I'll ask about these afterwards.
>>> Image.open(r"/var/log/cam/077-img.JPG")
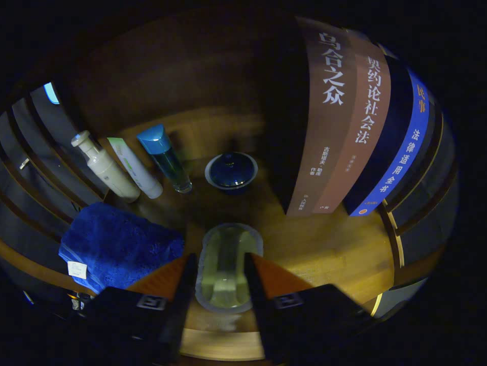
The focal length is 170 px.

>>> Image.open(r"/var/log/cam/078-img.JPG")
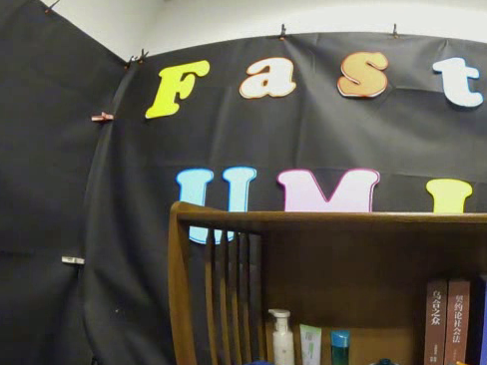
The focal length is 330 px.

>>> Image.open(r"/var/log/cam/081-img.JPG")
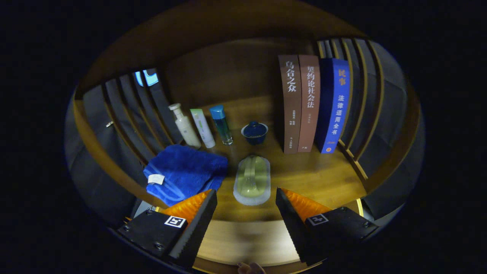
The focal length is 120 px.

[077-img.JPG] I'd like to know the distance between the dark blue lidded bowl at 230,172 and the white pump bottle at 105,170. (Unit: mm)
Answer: 201 mm
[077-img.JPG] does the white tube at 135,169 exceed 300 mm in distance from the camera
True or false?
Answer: False
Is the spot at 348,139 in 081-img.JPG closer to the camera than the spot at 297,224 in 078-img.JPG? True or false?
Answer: True
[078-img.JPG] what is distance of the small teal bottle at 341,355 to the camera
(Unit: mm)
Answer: 527 mm
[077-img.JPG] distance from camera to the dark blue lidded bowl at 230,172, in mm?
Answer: 224 mm
